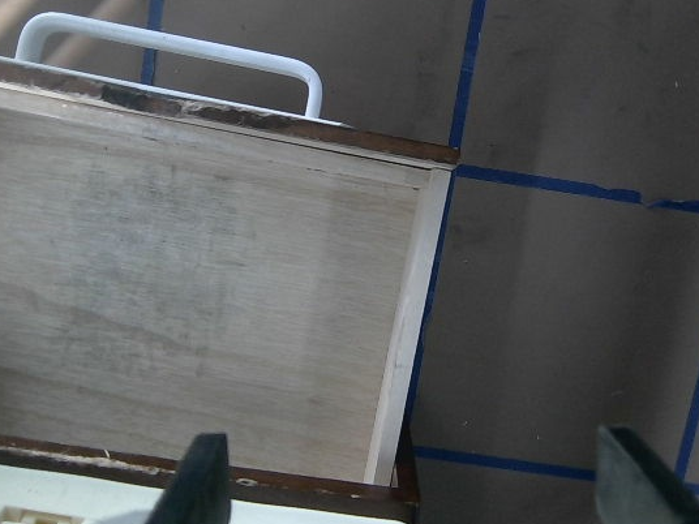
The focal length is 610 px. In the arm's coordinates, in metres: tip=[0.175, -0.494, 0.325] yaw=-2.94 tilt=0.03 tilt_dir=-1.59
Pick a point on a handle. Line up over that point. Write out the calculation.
Handle: at (46, 24)
Where the gripper would land: (384, 292)
Gap right in the image ≈ -0.178 m
Gap up in the image ≈ 0.157 m
Image right, in the arm's axes = (cos(yaw), sin(yaw)) = (cos(-2.94), sin(-2.94)) = (-0.980, -0.200)
Image up, in the arm's axes = (-sin(yaw), cos(yaw)) = (0.200, -0.980)
Move = gap right × image right + gap up × image up = -0.178 × (-0.980, -0.200) + 0.157 × (0.200, -0.980) = (0.206, -0.118) m
Goal = tip + move = (0.175, -0.494) + (0.206, -0.118) = (0.381, -0.612) m
Distance to move = √(0.206² + (-0.118)²) = 0.237 m
Lined up already (within 0.02 m)? 0.237 ≥ 0.02, so no
